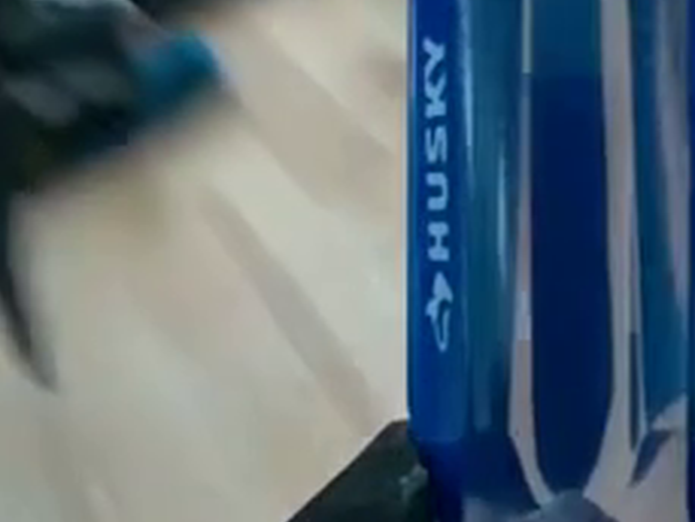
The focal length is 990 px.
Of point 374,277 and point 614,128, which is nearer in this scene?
point 614,128

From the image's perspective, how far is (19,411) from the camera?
42.0cm

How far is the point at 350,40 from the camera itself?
0.535 metres

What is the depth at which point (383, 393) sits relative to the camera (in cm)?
36.1

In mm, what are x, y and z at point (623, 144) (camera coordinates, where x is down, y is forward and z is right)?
(-10, 85, 24)

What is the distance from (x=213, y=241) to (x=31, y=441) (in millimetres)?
115

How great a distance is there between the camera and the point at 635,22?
0.280ft

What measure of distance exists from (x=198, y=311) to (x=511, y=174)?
34.9cm

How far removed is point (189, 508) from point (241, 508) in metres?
0.021

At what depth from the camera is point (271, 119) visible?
508mm

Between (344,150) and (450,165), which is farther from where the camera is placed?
(344,150)

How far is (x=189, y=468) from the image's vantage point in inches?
14.48

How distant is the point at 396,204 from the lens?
43.2 cm

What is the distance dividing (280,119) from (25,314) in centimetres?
24.0

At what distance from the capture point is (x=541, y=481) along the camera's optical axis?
0.085 metres

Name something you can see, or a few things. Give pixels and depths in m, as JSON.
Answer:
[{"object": "blue screwdriver", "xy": [553, 153], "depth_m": 0.085}]

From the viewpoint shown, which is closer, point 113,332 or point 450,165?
point 450,165

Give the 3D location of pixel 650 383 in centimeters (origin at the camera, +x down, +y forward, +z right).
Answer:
(1.1, 8.4, 2.7)
